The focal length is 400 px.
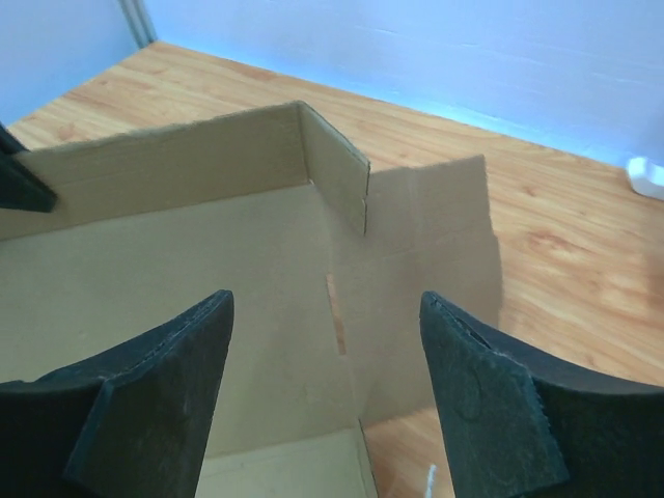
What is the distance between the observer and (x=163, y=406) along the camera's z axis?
88mm

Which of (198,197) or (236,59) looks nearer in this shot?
(198,197)

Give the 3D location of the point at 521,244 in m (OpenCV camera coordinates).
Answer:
(0.192, -0.002, 0.402)

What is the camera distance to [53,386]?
61mm

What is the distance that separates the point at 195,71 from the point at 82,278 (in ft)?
1.758

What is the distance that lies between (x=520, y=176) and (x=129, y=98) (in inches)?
22.92

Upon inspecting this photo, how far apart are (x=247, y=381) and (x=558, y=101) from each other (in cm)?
46.1

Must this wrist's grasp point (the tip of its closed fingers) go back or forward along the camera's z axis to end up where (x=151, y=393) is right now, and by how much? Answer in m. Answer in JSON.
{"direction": "back", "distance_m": 0.067}

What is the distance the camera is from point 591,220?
0.415 metres

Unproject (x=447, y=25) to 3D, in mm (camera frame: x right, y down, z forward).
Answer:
(142, -265, 479)

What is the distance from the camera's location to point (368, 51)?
558 mm

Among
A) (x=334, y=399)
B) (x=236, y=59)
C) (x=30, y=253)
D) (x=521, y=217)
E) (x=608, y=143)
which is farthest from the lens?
(x=236, y=59)

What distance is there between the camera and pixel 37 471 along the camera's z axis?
0.055 meters

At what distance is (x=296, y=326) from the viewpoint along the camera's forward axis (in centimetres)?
26.9

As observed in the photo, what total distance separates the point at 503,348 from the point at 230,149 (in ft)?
0.584

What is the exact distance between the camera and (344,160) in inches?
7.99

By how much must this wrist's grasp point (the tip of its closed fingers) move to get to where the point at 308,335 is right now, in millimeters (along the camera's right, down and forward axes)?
(-7, 40, 123)

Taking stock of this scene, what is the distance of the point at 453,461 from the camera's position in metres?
0.111

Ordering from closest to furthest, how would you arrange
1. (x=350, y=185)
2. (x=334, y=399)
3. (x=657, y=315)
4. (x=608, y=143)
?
1. (x=350, y=185)
2. (x=334, y=399)
3. (x=657, y=315)
4. (x=608, y=143)

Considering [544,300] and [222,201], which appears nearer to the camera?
[222,201]

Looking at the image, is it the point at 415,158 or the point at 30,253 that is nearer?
the point at 30,253

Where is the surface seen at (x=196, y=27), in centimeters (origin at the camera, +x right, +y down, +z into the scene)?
(-23.3, -38.5, 70.4)

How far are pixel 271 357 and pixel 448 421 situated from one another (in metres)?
0.174

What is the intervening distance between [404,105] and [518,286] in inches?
12.43

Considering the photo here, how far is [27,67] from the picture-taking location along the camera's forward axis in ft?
2.104

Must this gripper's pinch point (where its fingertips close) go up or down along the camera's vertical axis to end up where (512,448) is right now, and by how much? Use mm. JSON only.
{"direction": "down", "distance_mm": 19}

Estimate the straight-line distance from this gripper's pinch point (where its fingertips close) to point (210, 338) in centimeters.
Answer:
4.1
